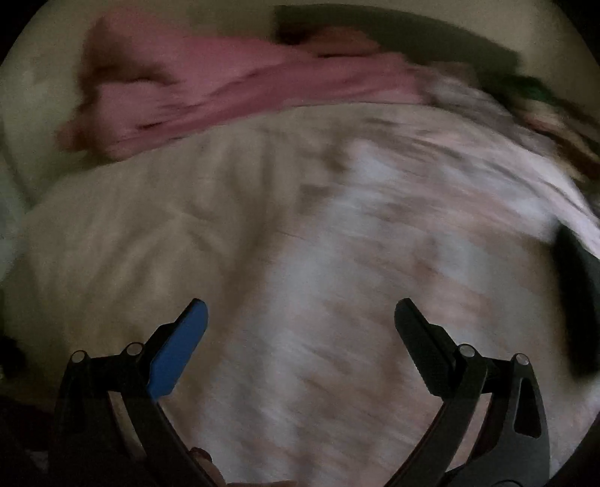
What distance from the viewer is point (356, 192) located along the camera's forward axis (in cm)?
27.9

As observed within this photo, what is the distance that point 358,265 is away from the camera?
219 millimetres

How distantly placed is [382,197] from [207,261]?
21.9cm

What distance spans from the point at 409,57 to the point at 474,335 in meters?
1.84

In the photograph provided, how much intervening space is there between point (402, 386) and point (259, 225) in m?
0.21

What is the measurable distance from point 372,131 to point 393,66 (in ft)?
1.93

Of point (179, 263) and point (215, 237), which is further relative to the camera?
point (215, 237)

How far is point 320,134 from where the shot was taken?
0.44 m

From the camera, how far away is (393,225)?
0.25 metres

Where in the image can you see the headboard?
[393, 34]

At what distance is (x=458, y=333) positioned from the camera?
161mm

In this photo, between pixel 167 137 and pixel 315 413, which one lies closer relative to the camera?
pixel 315 413

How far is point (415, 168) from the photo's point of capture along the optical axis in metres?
0.34

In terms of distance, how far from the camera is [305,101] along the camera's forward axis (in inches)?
23.50

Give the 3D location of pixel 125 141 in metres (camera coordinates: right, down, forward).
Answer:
(-0.417, -0.232, 0.400)

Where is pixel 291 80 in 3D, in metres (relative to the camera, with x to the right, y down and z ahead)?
(-0.024, -0.475, 0.578)

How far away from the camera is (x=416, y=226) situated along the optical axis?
0.797 feet

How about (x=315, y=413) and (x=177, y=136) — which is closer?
(x=315, y=413)

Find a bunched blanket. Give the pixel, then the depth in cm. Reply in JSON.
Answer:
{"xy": [232, 90], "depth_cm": 51.9}

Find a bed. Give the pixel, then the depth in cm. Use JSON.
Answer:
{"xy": [300, 262], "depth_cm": 21.9}

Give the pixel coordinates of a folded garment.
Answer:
[578,295]
